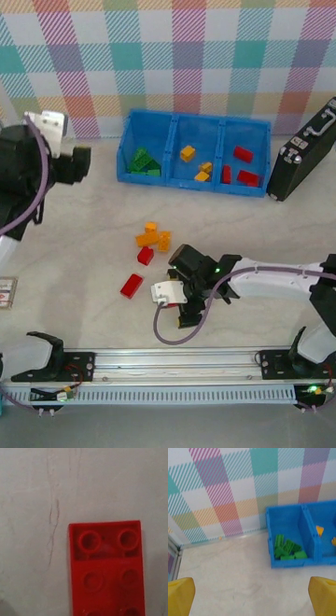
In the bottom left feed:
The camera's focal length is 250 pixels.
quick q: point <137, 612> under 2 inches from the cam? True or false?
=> false
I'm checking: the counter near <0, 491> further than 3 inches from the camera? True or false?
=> true
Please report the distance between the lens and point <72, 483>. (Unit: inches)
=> 4.9
